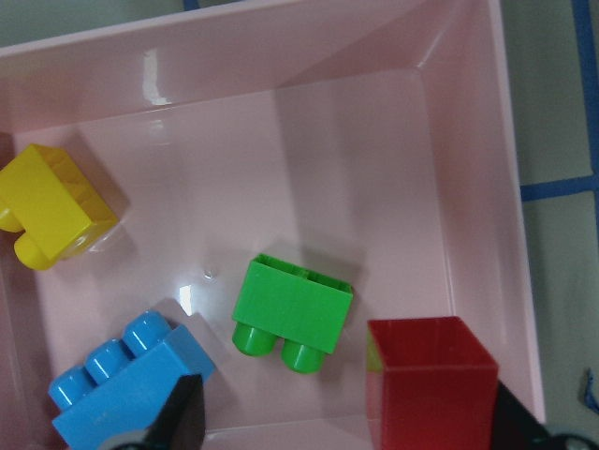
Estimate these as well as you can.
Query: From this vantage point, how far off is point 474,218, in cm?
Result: 22.7 cm
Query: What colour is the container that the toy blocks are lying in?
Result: The container is pale pink.
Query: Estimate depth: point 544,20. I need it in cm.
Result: 26.9 cm
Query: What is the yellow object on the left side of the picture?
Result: A toy building block
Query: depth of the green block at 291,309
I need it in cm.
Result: 25.6 cm
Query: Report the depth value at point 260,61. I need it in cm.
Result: 23.6 cm
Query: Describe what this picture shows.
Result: A gripper's view looks down into a pale pink bin holding yellow, green and blue toy building blocks, with a red block near the gripper at the bottom right.
